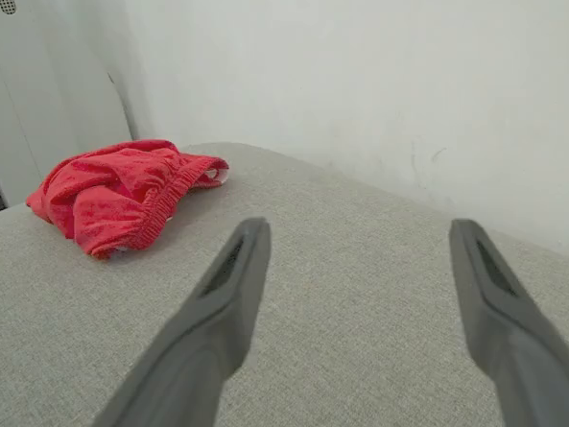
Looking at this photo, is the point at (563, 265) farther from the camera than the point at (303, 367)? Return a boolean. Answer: true
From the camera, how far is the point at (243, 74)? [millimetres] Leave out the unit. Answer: 843
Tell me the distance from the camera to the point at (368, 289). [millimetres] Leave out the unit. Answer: 331
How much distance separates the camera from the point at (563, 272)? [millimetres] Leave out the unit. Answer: 333
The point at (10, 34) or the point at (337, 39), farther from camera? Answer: point at (10, 34)
